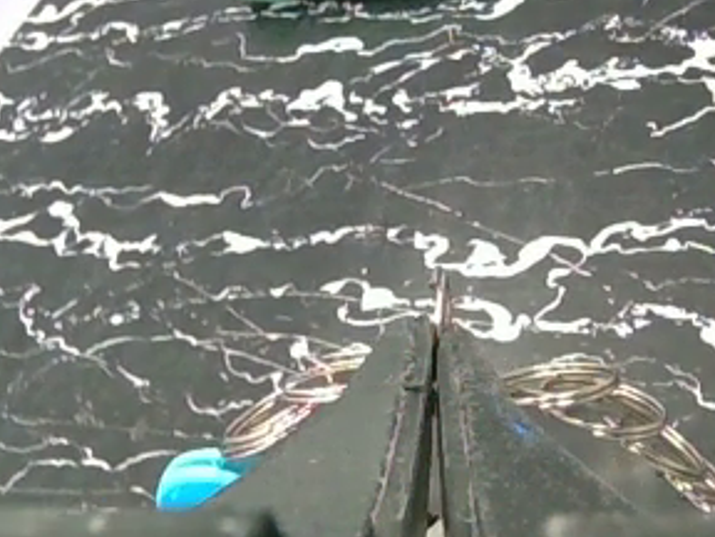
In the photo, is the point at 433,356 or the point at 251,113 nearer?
the point at 433,356

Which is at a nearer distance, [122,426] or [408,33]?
[122,426]

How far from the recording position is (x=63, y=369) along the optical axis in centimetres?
58.0

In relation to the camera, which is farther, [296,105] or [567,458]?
[296,105]

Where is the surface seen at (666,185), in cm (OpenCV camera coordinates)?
(16.2, -4.4, 49.6)

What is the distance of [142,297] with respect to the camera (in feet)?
1.952

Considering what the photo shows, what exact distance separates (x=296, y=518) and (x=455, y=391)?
0.132 ft

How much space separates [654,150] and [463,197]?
0.109 metres

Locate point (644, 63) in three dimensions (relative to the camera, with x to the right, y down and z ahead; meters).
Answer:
(0.170, -0.121, 0.559)

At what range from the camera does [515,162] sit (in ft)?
1.796

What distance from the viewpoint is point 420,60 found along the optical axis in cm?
64.0

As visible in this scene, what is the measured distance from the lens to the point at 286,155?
2.065ft

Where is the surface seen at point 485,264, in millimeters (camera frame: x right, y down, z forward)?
(68, -2, 510)

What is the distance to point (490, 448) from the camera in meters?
0.094

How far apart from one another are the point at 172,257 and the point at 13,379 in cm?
11.4

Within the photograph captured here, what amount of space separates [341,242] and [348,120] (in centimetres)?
10.5

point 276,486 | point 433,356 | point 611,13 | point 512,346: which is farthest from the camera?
point 611,13

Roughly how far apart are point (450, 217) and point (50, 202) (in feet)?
0.998

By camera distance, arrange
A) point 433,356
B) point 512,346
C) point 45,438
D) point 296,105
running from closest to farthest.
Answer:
point 433,356
point 512,346
point 45,438
point 296,105

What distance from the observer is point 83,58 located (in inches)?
31.75

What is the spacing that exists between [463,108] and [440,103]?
0.016 meters

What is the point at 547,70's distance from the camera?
0.586 meters

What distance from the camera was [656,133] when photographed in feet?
1.709
